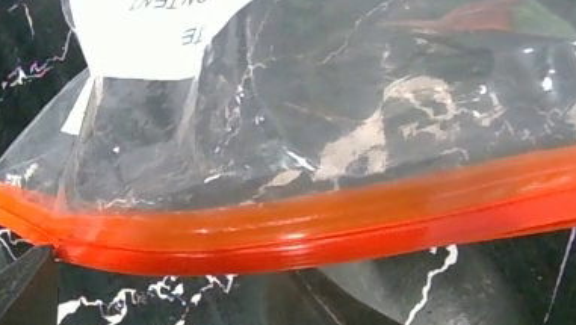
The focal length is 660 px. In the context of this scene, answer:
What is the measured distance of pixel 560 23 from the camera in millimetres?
180

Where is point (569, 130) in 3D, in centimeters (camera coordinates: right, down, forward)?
(7.2, -0.8, 18.6)

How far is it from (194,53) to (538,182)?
70 millimetres

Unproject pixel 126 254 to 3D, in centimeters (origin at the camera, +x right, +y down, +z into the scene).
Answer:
(-2.9, 1.6, 11.2)

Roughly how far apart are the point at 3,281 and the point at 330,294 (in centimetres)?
5.8

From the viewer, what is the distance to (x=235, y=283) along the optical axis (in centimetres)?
24.4

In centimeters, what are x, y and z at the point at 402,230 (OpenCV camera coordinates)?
(1.6, 1.0, 10.0)

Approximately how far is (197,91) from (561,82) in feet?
0.34

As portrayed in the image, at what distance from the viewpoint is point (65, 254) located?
12.3cm

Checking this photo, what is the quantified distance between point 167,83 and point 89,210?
3.0 cm

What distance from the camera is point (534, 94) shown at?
0.616 feet

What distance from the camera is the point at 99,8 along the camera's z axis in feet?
0.49

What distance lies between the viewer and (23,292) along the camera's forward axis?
107mm

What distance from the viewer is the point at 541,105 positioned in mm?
188

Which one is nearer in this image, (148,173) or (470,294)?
(148,173)

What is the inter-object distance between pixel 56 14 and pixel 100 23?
0.15 m

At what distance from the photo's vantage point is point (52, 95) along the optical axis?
0.928 ft

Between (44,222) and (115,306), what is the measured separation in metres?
0.15

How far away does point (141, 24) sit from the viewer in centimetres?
14.0
